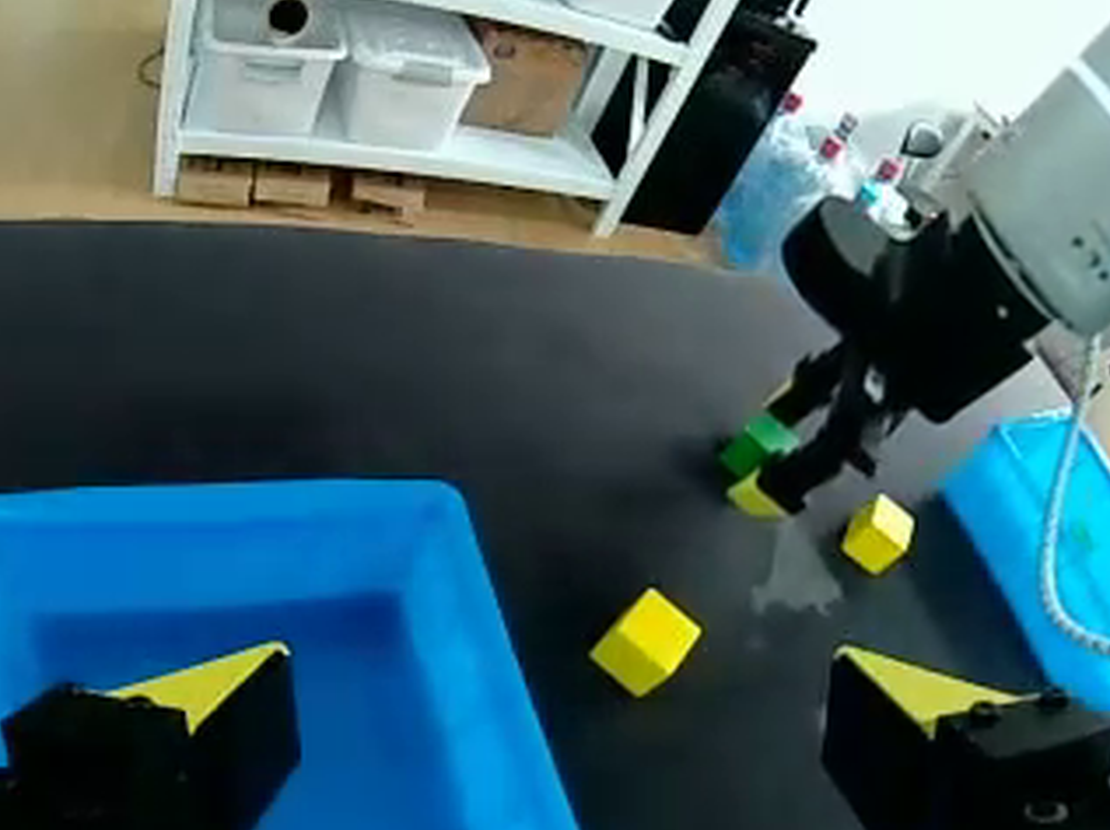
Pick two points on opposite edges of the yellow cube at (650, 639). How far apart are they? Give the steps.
Real size ≈ 3.7 cm
Edge pixels: (618, 677), (676, 611)
Size in pixels = √((676 − 618)² + (677 − 611)²) = 88 px
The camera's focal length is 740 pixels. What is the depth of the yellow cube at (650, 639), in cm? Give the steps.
Depth = focal length × real size ÷ size in pixels = 740 × 3.7 ÷ 88 = 31.1 cm
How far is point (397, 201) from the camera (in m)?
1.606
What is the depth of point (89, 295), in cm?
31.9
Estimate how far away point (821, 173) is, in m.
1.757
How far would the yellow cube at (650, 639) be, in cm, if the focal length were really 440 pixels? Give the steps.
Depth = focal length × real size ÷ size in pixels = 440 × 3.7 ÷ 88 = 18.5 cm
